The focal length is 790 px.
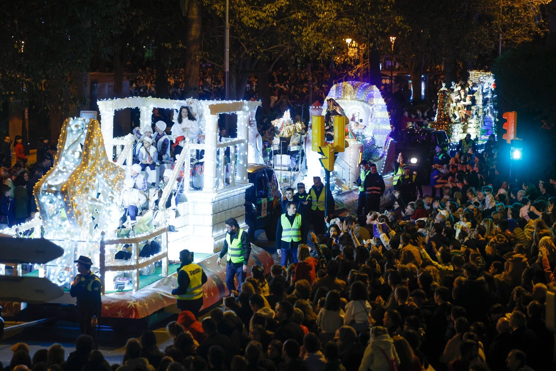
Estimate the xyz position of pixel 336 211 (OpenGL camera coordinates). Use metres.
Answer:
(1.42, -0.64, -19.30)

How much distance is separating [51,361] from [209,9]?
831 inches

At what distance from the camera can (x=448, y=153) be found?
2661cm

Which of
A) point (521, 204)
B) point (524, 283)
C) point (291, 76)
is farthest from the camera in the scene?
point (291, 76)

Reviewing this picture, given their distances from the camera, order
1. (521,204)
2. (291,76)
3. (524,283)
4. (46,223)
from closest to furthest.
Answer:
(524,283) < (46,223) < (521,204) < (291,76)

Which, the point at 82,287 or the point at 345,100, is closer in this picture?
the point at 82,287

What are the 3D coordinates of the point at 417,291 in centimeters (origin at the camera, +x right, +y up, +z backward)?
(152, -115, -859)

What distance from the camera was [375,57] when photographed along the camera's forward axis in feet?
133

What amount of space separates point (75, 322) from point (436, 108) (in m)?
31.8

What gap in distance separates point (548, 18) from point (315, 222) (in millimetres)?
19147

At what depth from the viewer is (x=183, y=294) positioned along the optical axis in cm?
1023

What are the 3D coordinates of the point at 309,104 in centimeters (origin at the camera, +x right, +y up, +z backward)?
(151, 384, -3734)

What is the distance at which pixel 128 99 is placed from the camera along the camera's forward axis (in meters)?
14.0

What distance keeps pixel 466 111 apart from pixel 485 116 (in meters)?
1.42

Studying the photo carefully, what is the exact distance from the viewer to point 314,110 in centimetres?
2062

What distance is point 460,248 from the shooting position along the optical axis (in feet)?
35.9

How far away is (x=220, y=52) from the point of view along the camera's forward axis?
1139 inches

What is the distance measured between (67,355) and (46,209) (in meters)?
2.34

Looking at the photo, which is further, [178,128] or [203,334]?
[178,128]

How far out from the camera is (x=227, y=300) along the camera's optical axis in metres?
8.57

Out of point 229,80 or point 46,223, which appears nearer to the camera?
point 46,223

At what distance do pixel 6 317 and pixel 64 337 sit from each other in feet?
3.30

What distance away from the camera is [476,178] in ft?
63.0
